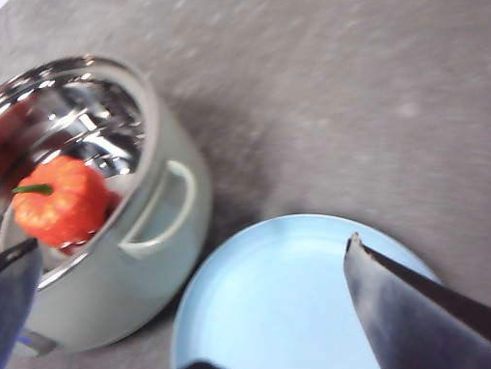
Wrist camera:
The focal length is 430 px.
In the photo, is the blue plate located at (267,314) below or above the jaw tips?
below
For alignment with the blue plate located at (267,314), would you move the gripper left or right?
right
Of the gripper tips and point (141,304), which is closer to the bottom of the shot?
point (141,304)
